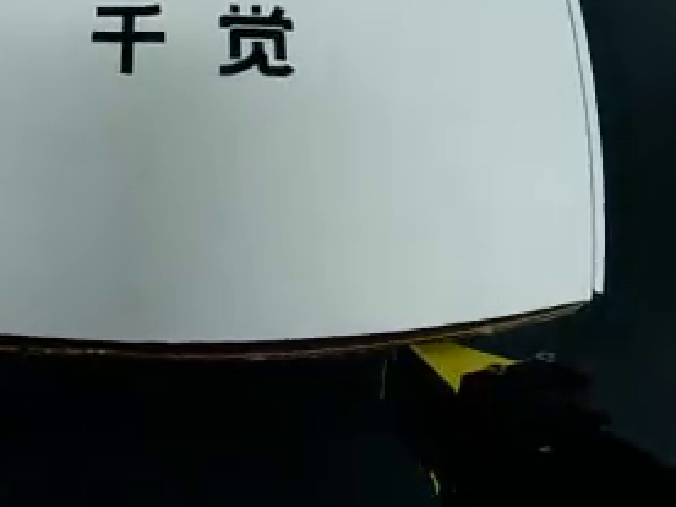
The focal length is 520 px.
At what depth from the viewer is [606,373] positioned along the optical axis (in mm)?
176

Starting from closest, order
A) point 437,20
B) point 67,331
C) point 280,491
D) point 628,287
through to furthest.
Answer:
point 67,331
point 437,20
point 280,491
point 628,287

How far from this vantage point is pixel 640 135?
0.17 meters

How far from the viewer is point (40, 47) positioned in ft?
0.23

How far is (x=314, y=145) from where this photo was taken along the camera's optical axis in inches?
3.34

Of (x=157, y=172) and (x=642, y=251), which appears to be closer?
(x=157, y=172)

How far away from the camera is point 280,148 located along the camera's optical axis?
0.08 metres

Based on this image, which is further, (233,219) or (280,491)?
(280,491)

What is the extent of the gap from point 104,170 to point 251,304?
3.1cm

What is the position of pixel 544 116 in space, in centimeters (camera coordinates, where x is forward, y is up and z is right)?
(10.2, 2.6, 4.5)

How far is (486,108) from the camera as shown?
0.10 meters

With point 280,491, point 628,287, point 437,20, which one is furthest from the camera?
point 628,287

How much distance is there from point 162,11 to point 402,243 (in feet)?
0.19

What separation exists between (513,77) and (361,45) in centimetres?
3.5

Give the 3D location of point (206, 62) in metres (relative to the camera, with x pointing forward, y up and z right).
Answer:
(0.078, 0.031, -0.021)

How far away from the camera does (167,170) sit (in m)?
0.08

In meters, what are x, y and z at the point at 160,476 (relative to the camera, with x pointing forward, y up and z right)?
(0.127, -0.063, -0.044)

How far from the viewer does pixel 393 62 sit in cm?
9.0

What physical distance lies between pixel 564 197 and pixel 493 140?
21 mm

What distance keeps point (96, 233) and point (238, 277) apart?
0.077 feet

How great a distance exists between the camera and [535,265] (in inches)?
3.83

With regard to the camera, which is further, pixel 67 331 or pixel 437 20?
pixel 437 20

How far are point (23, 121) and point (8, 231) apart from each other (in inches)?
0.71
